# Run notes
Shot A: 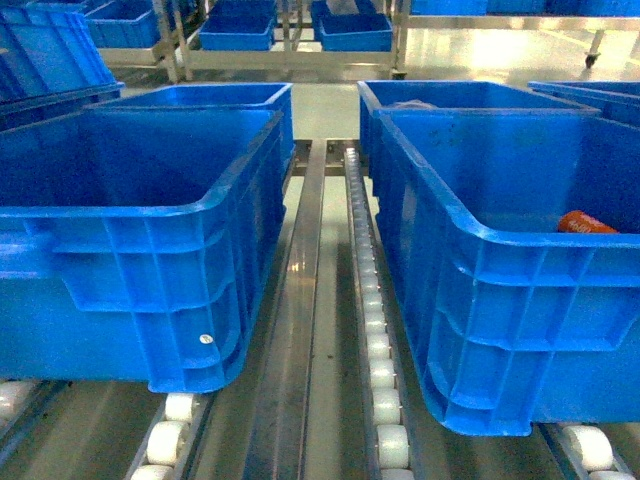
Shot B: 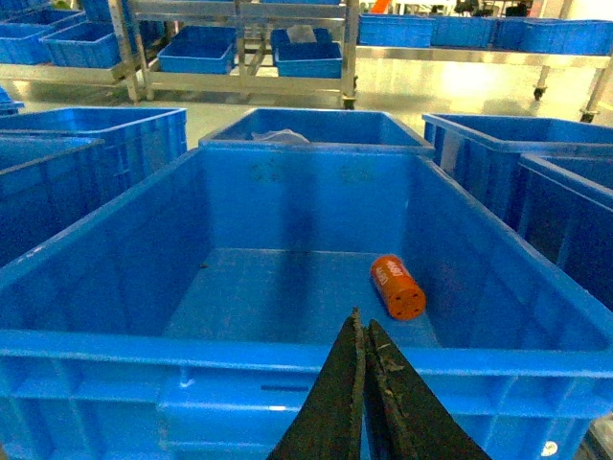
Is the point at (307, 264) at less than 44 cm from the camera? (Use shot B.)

no

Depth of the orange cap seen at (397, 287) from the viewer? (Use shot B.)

Depth: 43.4 cm.

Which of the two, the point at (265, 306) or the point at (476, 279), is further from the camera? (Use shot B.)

Probably the point at (265, 306).

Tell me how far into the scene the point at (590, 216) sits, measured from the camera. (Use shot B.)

40.4 cm.

